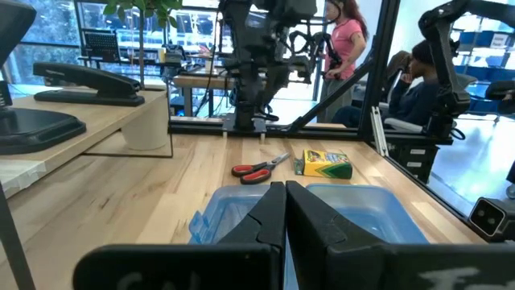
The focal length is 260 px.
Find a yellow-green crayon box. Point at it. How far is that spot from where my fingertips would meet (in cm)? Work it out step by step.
Where the fingertips would meet: at (284, 193), depth ≈ 11.0 cm
Yellow-green crayon box: at (323, 164), depth ≈ 54.4 cm
Ahead = object depth − fingertip depth = 54.4 − 11.0 = 43.4 cm
Right of the fingertips ≈ 12.1 cm
Down from the fingertips ≈ 1.7 cm
Straight-line distance = √(ahead² + right² + down²) = √(43.4² + 12.1² + 1.7²) = 45.1 cm
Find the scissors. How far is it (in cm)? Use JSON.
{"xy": [253, 174], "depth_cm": 51.9}
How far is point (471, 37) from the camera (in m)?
4.051
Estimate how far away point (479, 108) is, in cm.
381.7
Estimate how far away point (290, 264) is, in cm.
31.1
